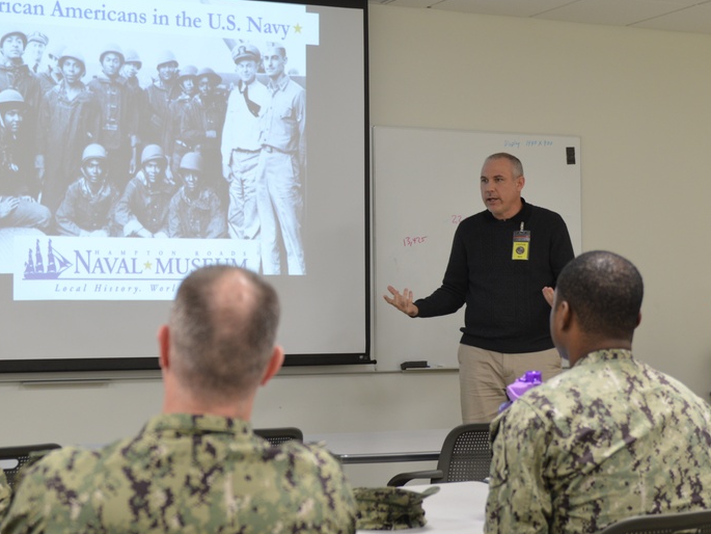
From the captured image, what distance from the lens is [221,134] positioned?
586 cm

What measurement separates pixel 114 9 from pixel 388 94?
1620 millimetres

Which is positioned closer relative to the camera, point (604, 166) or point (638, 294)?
point (638, 294)

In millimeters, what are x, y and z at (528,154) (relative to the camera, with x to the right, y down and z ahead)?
(1048, -681, 6639)

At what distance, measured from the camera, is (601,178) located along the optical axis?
687 centimetres

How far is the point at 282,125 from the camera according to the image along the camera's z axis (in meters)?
5.98

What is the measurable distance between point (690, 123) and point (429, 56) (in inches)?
75.0

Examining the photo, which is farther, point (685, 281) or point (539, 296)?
point (685, 281)

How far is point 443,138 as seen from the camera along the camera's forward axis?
6.41 metres

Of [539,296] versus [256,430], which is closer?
[256,430]

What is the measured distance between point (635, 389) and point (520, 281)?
323cm

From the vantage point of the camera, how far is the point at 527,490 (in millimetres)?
2247

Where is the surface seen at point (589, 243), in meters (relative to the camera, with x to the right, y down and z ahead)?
(1.45, -0.14, 6.81)

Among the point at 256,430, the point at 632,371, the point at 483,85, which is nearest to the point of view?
the point at 632,371

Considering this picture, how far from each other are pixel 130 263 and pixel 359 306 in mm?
1315

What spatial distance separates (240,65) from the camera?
19.3 ft

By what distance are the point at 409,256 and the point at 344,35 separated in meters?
1.30

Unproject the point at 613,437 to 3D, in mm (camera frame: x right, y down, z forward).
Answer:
(538, 356, 2287)

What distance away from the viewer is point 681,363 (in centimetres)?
706

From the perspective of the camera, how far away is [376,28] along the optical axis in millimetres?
6271

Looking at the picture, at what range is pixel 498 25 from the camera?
6.62 metres

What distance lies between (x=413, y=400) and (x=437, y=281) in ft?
2.32

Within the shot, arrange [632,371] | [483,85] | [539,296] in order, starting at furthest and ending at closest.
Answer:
[483,85]
[539,296]
[632,371]
